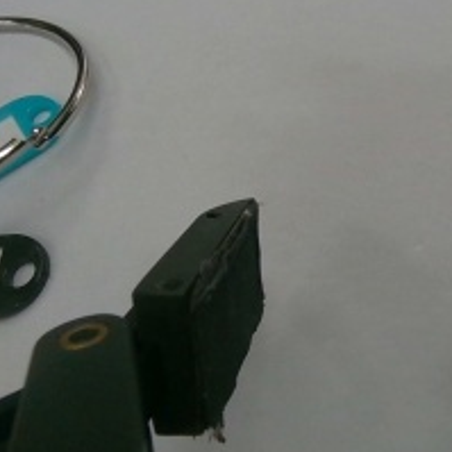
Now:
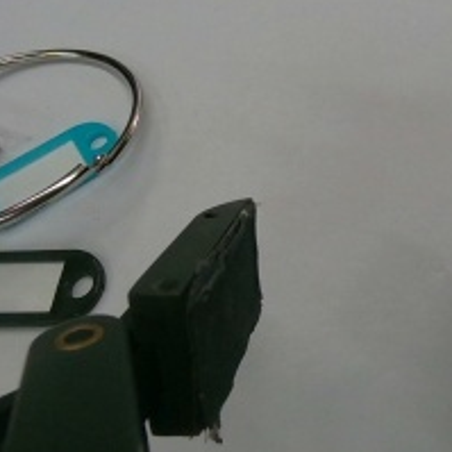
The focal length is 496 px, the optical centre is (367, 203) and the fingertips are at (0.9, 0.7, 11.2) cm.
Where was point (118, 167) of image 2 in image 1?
[63, 144]
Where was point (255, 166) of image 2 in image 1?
[217, 140]
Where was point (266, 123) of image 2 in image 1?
[228, 93]
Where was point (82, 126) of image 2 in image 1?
[23, 99]
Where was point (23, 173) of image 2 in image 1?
out of view
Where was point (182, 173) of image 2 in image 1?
[134, 148]
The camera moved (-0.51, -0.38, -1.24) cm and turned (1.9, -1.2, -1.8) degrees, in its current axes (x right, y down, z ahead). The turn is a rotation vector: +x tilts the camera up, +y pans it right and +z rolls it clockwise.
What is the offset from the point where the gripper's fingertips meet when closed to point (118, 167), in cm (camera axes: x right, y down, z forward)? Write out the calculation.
In image 1: (63, 144)
Lens distortion: small
With the camera's turn undone = (63, 144) rotated by (-1.9, 1.2, 1.8) degrees = (80, 152)
Parallax in x = 80 - 118 = -38 px
Pixels from centre = 80 - 367 = -287 px
Depth = (focal length · move right - pixels from centre · move ahead) / parallax = (496 · (-0.51) - (-287) · (-1.24)) / (-38) = (-252.96 - 355.88) / (-38) = -608.84 / (-38) = 16.0 cm
Right of the camera = (x - centre x) · depth / focal length = (118 - 367) · 16.0 / 496 = -8.0 cm
Down from the camera = (y - centre y) · depth / focal length = (167 - 203) · 16.0 / 496 = -1.2 cm
From the fingertips = (right, down, depth) - fingertips = (-8.0, -1.2, 16.0) - (0.9, 0.7, 11.2) = (-8.9, -1.9, 4.8) cm
Would the fingertips close on that exact spot? no
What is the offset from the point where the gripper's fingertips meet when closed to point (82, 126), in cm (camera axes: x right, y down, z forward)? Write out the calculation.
In image 1: (23, 99)
Lens distortion: small
With the camera's turn undone = (23, 99) rotated by (-1.9, 1.2, 1.8) degrees = (43, 107)
Parallax in x = 43 - 82 = -39 px
Pixels from centre = 43 - 367 = -324 px
Depth = (focal length · move right - pixels from centre · move ahead) / parallax = (496 · (-0.51) - (-324) · (-1.24)) / (-39) = (-252.96 - 401.76) / (-39) = -654.72 / (-39) = 16.8 cm
Right of the camera = (x - centre x) · depth / focal length = (82 - 367) · 16.8 / 496 = -9.7 cm
Down from the camera = (y - centre y) · depth / focal length = (126 - 203) · 16.8 / 496 = -2.6 cm
From the fingertips = (right, down, depth) - fingertips = (-9.7, -2.6, 16.8) - (0.9, 0.7, 11.2) = (-10.6, -3.3, 5.6) cm
Would the fingertips close on that exact spot? no
